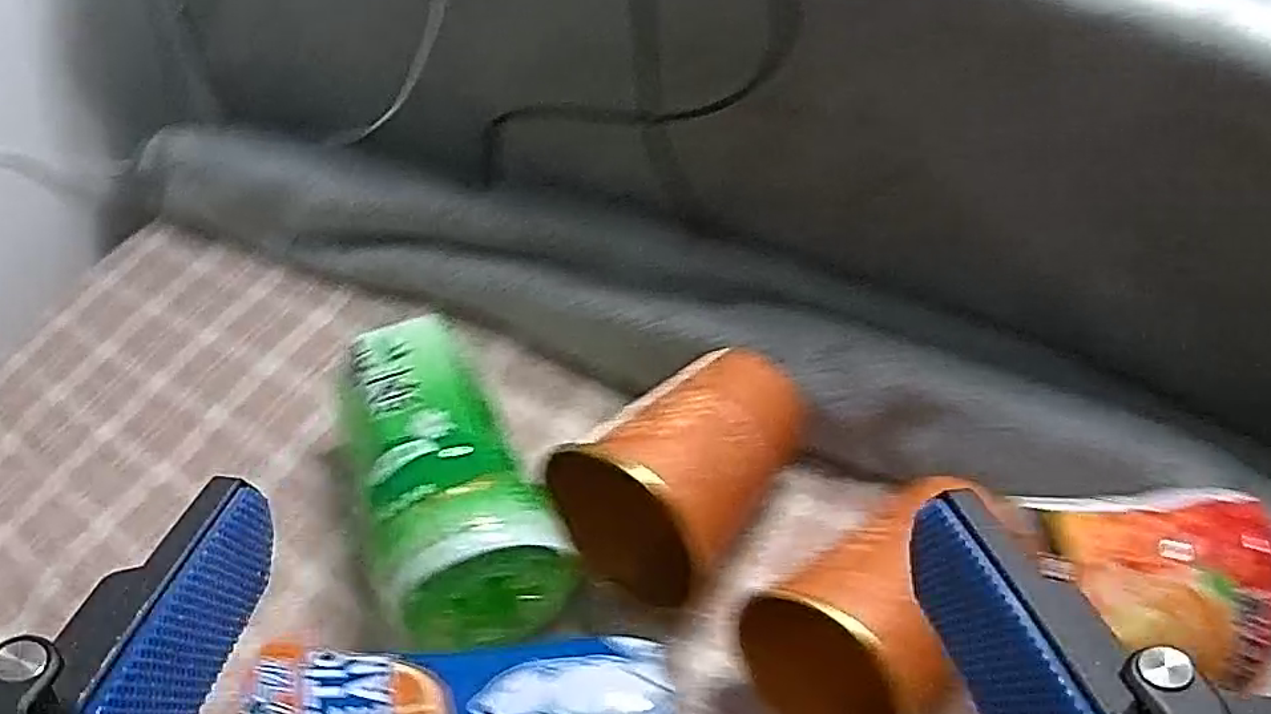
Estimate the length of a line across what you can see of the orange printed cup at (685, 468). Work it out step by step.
Physical size ≈ 5.8 cm
Endpoints: (641, 399), (733, 542)
Size in the image = √((733 - 641)² + (542 - 399)²) = 170 px
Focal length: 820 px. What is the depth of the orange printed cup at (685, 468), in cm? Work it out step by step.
Depth = focal length · physical size / size in the image = 820 · 5.8 / 170 = 28.0 cm
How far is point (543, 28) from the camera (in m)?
0.34
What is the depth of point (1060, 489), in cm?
26.5
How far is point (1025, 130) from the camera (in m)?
0.26
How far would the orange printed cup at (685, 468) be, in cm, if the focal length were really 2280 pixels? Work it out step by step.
Depth = focal length · physical size / size in the image = 2280 · 5.8 / 170 = 77.8 cm
